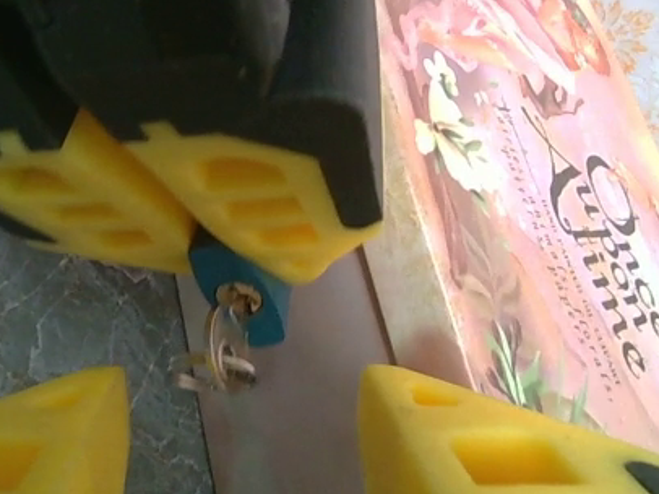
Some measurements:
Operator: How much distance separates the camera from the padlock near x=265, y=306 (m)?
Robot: 0.108 m
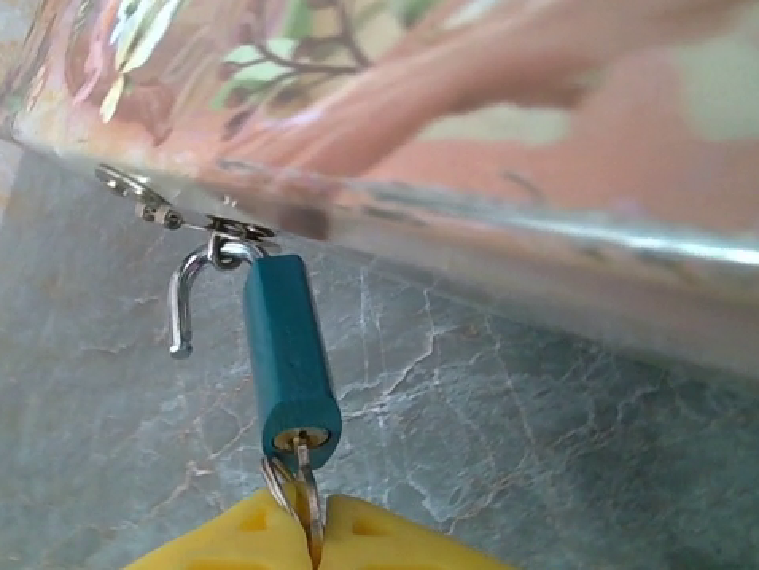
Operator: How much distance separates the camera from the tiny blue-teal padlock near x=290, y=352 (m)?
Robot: 0.084 m
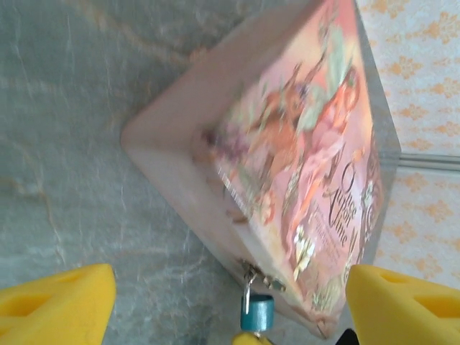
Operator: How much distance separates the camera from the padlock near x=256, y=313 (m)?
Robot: 0.210 m
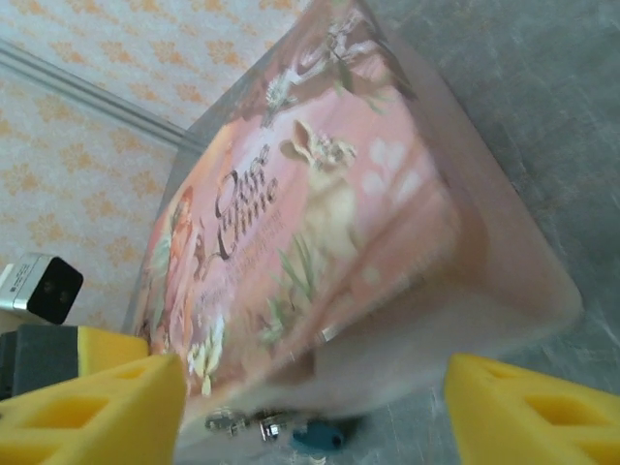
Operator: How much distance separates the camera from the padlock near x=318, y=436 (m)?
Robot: 0.180 m
